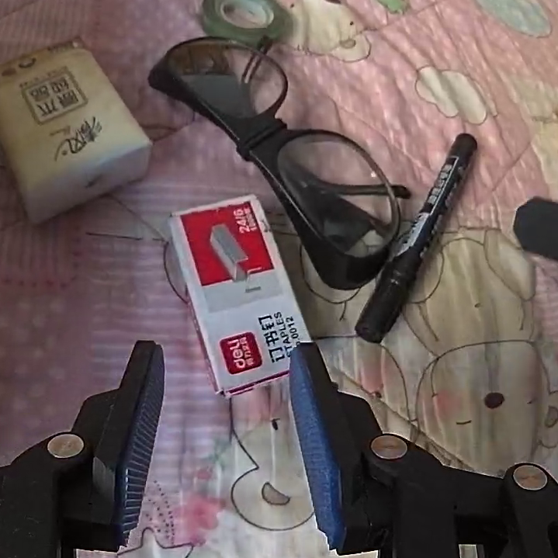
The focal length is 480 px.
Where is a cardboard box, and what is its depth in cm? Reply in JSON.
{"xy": [244, 304], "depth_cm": 17.0}
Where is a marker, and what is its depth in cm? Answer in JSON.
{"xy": [399, 275], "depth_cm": 19.3}
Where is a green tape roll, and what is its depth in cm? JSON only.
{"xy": [248, 16], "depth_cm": 25.3}
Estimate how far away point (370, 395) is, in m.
0.180
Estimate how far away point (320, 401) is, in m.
0.093
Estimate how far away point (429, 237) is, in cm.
20.4
